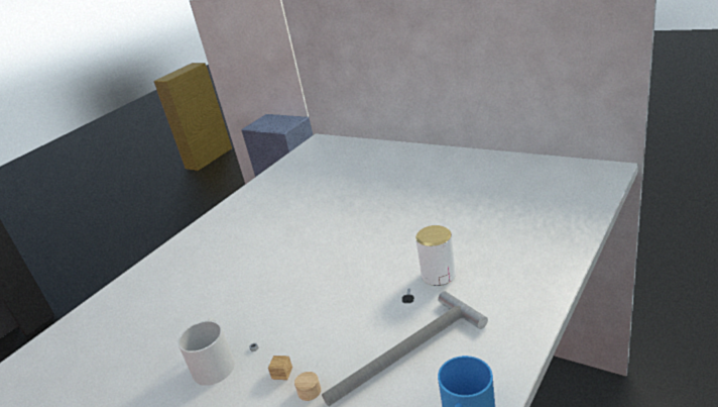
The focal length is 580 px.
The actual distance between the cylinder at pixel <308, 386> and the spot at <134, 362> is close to 16 inches.
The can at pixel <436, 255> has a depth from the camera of 47 inches.
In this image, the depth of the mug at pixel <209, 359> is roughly 42 inches.
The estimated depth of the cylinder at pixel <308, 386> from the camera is 40 inches.
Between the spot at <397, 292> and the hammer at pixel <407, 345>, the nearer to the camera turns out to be the hammer at pixel <407, 345>.
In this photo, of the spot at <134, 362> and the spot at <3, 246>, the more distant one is the spot at <3, 246>.
